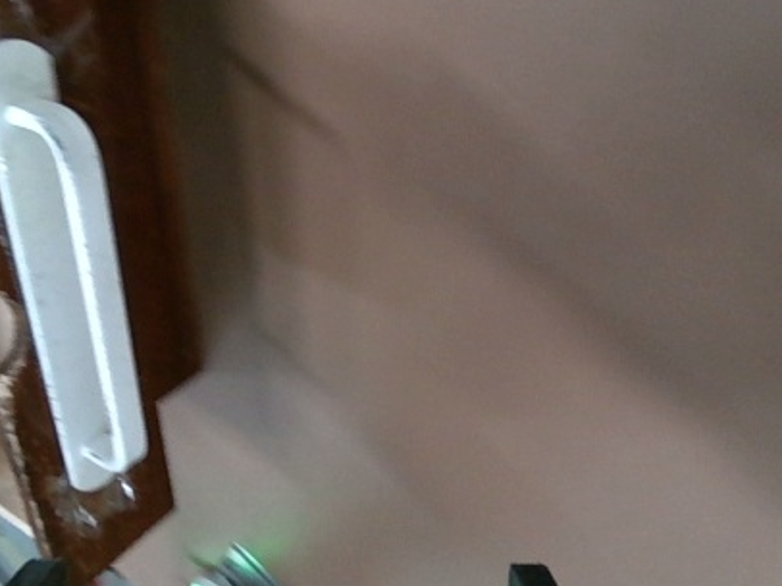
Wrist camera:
How far must the arm move sideways so the gripper is aligned with the handle at [64, 280]? Answer in a sentence.
Seen from the wrist camera, the handle at [64, 280] is offset from the fingertips by 10.3 centimeters left.

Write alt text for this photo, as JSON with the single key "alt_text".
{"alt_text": "A blurry, tilted view of a white handle on a dark reddish-brown panel beside a plain pinkish-beige surface, with a faint green glow near the bottom."}

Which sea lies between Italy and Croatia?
The Adriatic Sea

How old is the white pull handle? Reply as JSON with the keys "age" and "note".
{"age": null, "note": "The photo can't show how old it is."}

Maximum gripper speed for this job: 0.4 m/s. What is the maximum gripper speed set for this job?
0.4 m/s

fingertips to the handle at [64, 280], forward component along the approach axis only? Answer in a sentence.
Only counting the approach direction, the handle at [64, 280] is forward of the fingertip plane by 16.0 centimeters.

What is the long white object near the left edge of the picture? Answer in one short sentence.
It is a pull handle.

